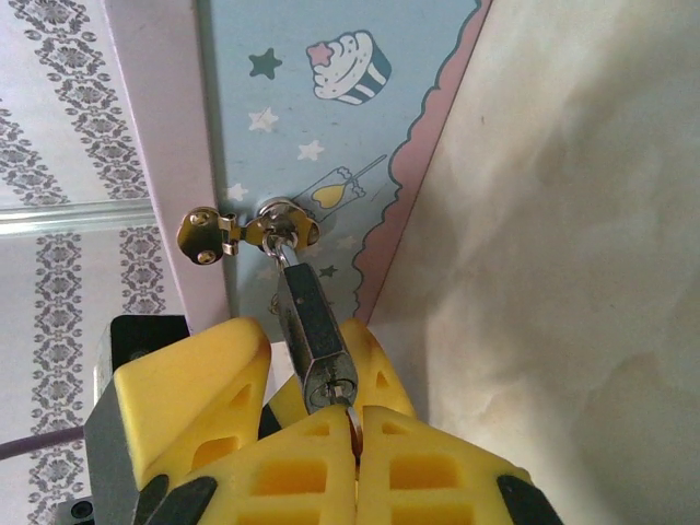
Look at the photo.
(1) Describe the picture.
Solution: Yellow gripper fingers reach towards a padlock hanging from a brass-coloured latch on a pale blue and pink decorated surface.
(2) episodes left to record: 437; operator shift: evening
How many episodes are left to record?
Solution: There are 437 episodes left to record.
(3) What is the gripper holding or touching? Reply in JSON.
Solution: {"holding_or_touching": "a small key in the padlock"}
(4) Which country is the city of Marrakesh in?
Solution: Marrakesh is in Morocco.
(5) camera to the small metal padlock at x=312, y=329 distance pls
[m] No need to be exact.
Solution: approximately 0.10 m
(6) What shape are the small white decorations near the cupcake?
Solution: Five-pointed stars
